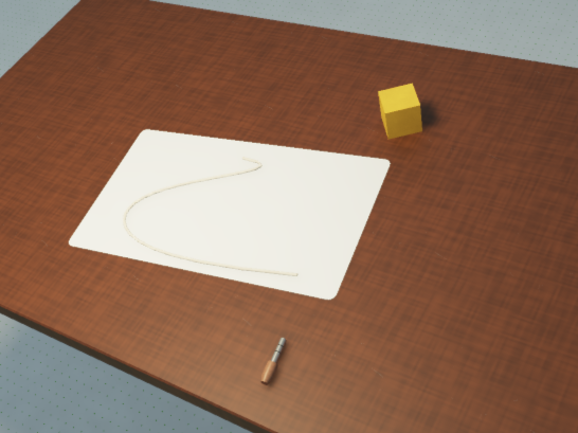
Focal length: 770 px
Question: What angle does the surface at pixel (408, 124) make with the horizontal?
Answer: 90 degrees

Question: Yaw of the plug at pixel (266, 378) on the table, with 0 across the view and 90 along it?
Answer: 69 degrees

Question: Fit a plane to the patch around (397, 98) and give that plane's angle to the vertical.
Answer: 90 degrees

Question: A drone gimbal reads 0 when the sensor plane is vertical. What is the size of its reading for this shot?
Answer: 47 degrees

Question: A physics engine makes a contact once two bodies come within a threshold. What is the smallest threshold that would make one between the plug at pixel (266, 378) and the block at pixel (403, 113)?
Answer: 11.7 inches

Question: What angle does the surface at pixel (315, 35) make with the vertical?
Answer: 90 degrees

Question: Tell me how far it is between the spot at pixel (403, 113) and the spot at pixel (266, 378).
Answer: 14.2 inches

